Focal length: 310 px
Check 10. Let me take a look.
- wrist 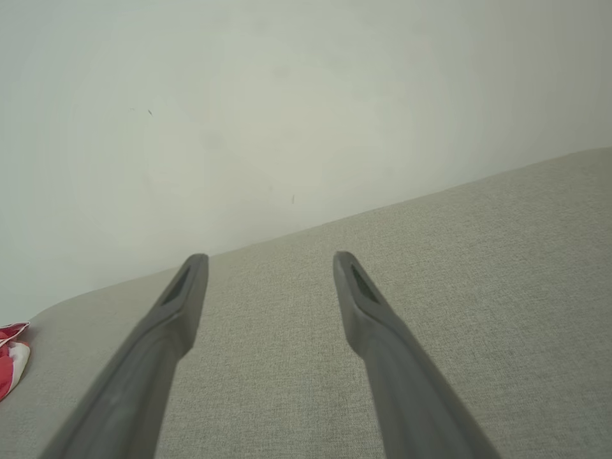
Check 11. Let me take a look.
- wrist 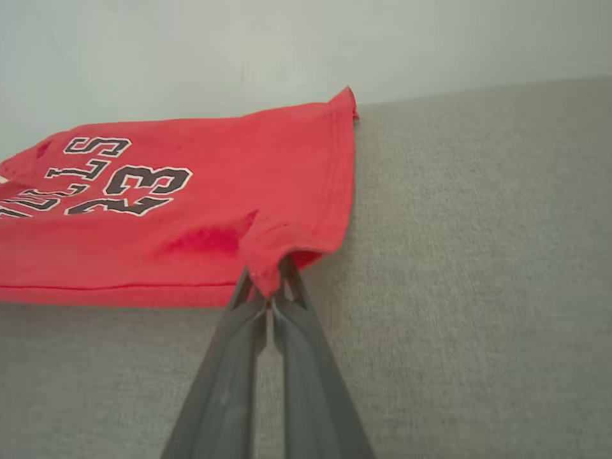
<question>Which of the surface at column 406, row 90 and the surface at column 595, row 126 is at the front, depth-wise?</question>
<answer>That would be the surface at column 595, row 126.</answer>
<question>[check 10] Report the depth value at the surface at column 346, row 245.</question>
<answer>Roughly 38 centimetres from the viewpoint.</answer>
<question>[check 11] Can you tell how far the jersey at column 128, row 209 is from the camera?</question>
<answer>It's 24 centimetres away.</answer>
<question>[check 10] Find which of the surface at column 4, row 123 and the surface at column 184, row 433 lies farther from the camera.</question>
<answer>The surface at column 4, row 123, it's more distant.</answer>
